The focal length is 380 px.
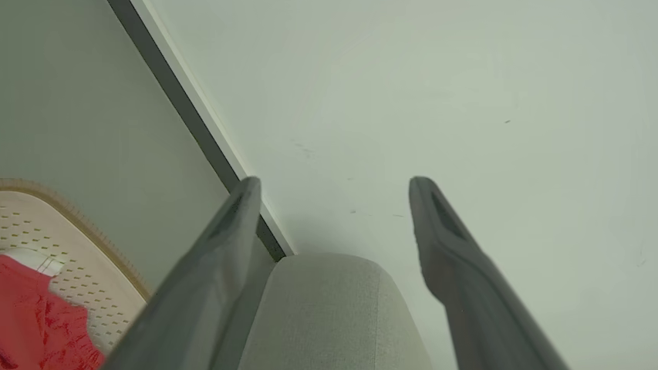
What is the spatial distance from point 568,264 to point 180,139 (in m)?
0.91

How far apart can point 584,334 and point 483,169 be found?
0.67m

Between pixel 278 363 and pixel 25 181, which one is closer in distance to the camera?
pixel 25 181

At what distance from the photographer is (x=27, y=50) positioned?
485 millimetres

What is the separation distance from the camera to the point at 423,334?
1114mm

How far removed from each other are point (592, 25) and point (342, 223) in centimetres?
59.3

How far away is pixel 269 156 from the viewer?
770mm

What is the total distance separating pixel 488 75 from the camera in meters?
0.62

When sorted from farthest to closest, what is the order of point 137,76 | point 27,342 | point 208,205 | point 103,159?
1. point 208,205
2. point 137,76
3. point 103,159
4. point 27,342

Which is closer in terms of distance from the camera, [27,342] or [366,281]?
[27,342]

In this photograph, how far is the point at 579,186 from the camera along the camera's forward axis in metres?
0.73

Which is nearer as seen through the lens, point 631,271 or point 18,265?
point 18,265

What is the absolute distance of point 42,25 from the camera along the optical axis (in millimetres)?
511

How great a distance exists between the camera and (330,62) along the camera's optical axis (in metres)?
0.64

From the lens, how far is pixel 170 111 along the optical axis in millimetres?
725

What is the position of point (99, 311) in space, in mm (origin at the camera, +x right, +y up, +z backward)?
(-276, -153, -451)

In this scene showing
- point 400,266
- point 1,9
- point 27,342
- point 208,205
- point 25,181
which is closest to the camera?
point 25,181

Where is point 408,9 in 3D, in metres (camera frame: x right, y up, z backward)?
(0.126, 0.275, -0.571)

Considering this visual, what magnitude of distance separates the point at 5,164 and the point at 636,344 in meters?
1.47

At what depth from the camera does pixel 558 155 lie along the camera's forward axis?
0.69m

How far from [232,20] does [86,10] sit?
23.1cm

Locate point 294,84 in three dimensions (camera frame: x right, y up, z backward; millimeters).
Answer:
(-60, 182, -669)

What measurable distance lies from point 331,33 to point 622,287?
917 millimetres
